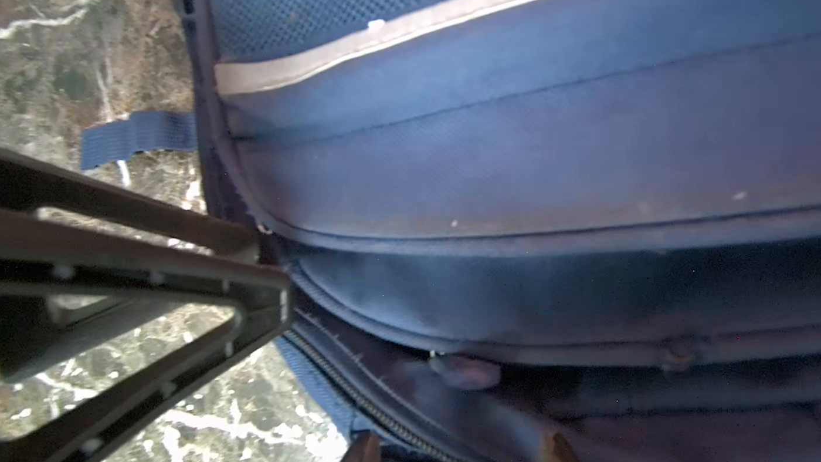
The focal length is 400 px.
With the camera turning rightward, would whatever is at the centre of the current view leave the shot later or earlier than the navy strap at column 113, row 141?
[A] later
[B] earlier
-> A
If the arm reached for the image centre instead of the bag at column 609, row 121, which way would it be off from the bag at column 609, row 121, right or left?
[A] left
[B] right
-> A
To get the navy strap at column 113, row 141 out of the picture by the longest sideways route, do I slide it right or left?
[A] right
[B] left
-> A
